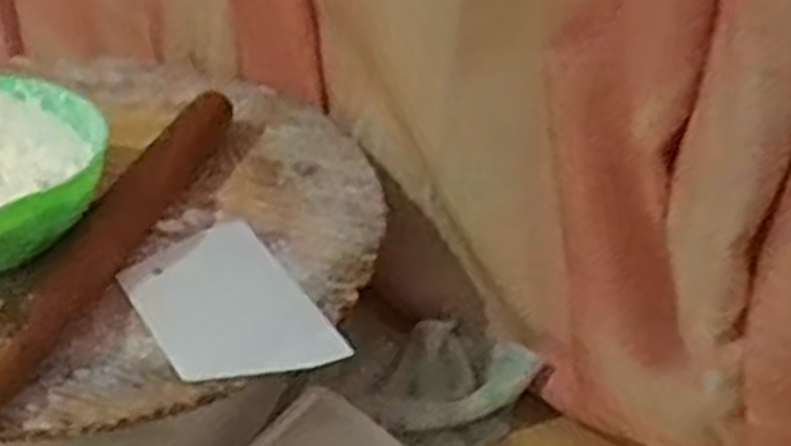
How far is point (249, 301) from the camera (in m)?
0.524
